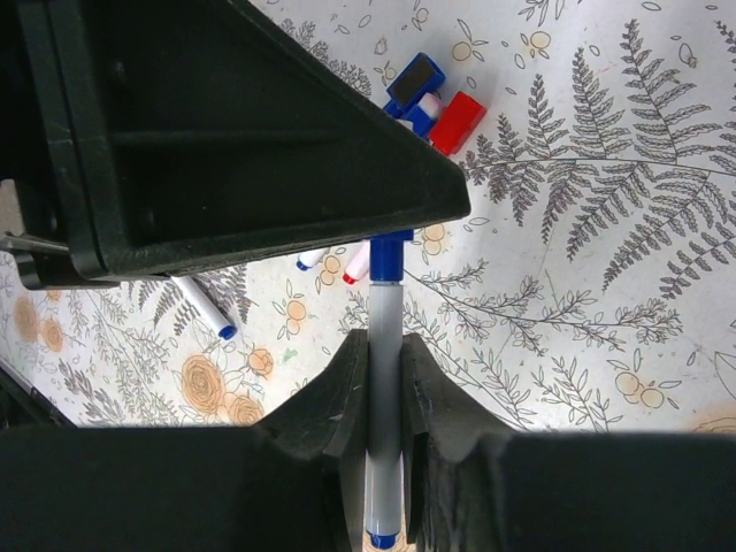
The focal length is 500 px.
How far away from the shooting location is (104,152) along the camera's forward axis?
0.090 m

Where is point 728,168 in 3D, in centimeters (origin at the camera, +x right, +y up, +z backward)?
(13.0, 3.9, -17.2)

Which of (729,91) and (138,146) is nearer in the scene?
(138,146)

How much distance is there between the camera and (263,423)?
82 mm

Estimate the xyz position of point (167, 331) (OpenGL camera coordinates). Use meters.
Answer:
(-0.136, -0.038, -0.341)

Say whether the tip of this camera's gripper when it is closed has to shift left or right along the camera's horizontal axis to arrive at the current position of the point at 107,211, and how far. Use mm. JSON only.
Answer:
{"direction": "left", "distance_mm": 52}

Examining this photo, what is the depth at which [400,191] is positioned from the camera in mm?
120

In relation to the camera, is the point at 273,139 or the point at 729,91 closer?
the point at 273,139

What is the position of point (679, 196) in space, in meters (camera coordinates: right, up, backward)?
(0.117, 0.030, -0.181)

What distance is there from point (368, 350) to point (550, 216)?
0.381 ft

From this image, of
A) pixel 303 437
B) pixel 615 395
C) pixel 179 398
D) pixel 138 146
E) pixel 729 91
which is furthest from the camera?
pixel 179 398

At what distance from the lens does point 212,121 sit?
0.355 ft

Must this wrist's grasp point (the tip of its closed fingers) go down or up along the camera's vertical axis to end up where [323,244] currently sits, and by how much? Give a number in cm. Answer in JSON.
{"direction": "up", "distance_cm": 2.8}

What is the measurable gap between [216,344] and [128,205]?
0.238 meters

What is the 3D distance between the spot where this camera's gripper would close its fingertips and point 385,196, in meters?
0.049

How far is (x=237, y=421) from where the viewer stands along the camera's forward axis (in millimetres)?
317

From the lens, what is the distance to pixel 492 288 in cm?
22.2

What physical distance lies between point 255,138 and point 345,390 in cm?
5.6

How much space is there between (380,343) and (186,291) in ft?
0.717

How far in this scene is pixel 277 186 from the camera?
0.367 ft

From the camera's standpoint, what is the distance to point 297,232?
107 millimetres

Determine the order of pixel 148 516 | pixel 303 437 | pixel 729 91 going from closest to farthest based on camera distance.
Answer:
pixel 148 516 → pixel 303 437 → pixel 729 91

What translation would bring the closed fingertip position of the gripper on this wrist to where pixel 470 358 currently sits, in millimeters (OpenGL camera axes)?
(43, -19, -82)

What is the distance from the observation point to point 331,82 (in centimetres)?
11.6

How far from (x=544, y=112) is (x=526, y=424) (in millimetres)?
137

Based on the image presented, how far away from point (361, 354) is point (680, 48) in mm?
163

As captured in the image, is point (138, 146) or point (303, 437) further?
point (138, 146)
